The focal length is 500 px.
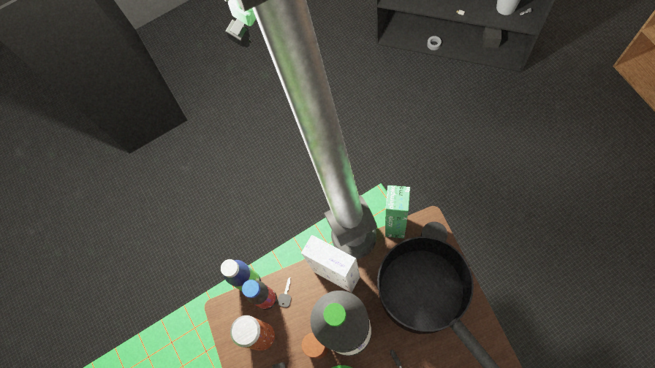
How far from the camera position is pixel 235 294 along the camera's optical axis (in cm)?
102.5

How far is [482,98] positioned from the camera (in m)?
1.86

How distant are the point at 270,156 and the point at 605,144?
1187 mm

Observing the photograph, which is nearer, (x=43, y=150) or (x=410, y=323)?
(x=410, y=323)

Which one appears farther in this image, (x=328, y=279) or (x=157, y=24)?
(x=157, y=24)

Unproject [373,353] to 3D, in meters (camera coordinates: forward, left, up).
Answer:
(0.959, -0.087, -0.322)

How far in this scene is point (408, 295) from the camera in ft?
3.23

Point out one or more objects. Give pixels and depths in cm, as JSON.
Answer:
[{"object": "key", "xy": [285, 296], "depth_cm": 101.0}, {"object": "bottle", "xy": [237, 273], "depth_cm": 90.6}, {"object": "box", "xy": [396, 211], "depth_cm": 86.7}, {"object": "pot", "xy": [429, 290], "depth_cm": 98.5}]

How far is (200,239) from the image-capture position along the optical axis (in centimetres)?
178.2

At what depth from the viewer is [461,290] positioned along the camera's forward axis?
978 millimetres

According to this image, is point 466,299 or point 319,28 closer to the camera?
point 466,299

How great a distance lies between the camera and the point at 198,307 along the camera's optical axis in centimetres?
102.7

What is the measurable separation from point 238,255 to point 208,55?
0.85 metres

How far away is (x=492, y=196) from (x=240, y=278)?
1.10 m

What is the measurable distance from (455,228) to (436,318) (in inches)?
30.61

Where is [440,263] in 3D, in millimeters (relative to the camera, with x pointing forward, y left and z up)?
(1001, -224, -159)

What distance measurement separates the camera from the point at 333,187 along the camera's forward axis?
2.513ft

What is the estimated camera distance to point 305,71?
21.71 inches
